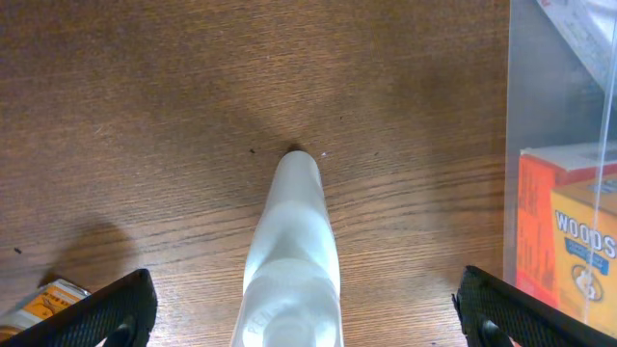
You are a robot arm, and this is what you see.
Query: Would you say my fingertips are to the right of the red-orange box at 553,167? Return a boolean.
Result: false
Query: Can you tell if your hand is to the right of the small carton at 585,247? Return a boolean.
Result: false
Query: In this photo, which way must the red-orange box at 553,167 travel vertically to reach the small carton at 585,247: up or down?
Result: down
